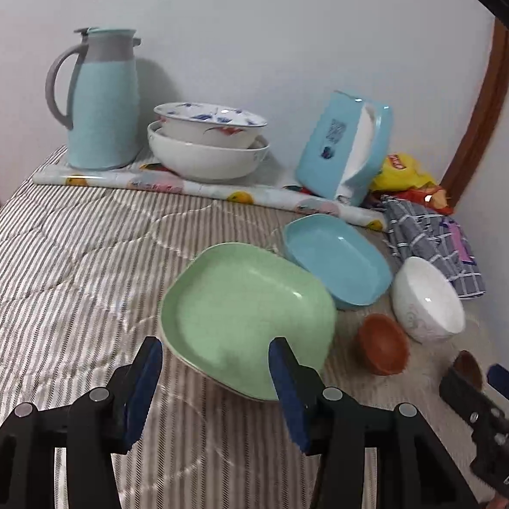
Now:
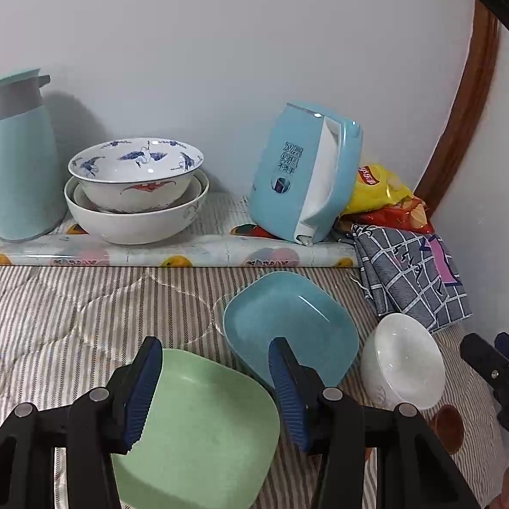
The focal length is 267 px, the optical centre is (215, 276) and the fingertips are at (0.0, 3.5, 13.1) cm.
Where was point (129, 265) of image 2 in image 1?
[199, 195]
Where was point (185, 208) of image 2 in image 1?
[254, 153]
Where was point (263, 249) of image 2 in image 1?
[312, 199]
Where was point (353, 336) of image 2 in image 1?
[386, 271]
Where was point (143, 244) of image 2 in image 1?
[212, 180]
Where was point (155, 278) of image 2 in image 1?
[222, 207]
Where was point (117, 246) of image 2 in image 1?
[189, 180]
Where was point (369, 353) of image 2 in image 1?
[401, 281]
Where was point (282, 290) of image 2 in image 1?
[328, 231]
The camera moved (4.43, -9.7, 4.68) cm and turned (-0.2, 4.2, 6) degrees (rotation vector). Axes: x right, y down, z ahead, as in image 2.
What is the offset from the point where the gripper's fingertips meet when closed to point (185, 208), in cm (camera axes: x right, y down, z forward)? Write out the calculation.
Same point in image 1: (254, 153)
Lens distortion: too large to triangulate
Estimated depth ≈ 28.6 cm
Right of the camera = (x - centre x) × depth / focal length = (185 - 215) × 28.6 / 267 = -3.2 cm
Down from the camera = (y - centre y) × depth / focal length = (208 - 276) × 28.6 / 267 = -7.3 cm
Offset = (right, down, depth) - fingertips = (-3.2, -7.3, 28.6) - (0.0, 3.5, 13.1) = (-3.2, -10.8, 15.5) cm
Would the fingertips close on that exact spot? no
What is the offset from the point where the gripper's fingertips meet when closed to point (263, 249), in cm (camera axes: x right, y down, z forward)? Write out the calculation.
Same point in image 1: (312, 199)
Lens distortion: too large to triangulate
Estimated depth ≈ 33.8 cm
Right of the camera = (x - centre x) × depth / focal length = (263 - 215) × 33.8 / 267 = 6.1 cm
Down from the camera = (y - centre y) × depth / focal length = (249 - 276) × 33.8 / 267 = -3.4 cm
Offset = (right, down, depth) - fingertips = (6.1, -3.4, 33.8) - (0.0, 3.5, 13.1) = (6.1, -6.9, 20.7) cm
Would the fingertips close on that exact spot? no
